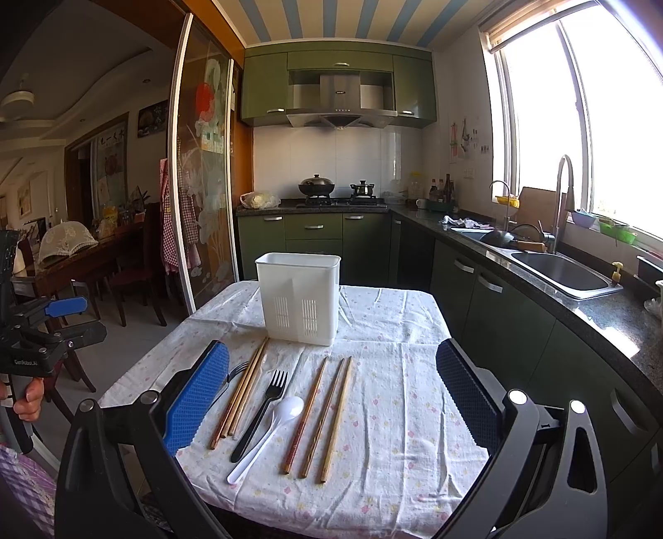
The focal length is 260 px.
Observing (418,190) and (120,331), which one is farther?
(418,190)

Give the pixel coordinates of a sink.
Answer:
(564, 272)

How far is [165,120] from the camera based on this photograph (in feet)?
6.839

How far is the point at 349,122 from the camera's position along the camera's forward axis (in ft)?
6.597

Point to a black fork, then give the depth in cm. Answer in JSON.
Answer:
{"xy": [262, 413], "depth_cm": 30.9}

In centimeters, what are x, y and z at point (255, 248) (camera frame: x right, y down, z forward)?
(-62.8, -21.8, 209.3)

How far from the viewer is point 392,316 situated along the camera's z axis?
56.0 centimetres

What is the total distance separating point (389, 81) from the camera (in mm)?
1820

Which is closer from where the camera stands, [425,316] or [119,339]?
[425,316]

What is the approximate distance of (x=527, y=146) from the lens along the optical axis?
106.7cm

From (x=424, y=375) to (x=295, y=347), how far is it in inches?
9.33

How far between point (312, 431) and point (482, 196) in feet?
5.925

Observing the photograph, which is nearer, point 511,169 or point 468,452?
point 468,452

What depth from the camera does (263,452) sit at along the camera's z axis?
0.249 meters

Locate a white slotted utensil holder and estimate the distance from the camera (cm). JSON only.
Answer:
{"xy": [299, 297], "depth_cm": 43.6}

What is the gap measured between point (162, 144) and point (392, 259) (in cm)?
278.5

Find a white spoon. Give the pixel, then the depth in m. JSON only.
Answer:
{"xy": [269, 435], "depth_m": 0.272}

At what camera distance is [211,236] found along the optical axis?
159.8 centimetres

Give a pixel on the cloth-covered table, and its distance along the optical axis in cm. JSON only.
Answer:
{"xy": [398, 406], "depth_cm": 31.9}

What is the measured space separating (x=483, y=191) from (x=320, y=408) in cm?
177.4

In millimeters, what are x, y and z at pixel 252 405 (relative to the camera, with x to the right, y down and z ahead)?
(-110, 189, 321)

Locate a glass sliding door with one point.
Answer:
(203, 166)

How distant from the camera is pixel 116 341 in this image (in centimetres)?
144.8
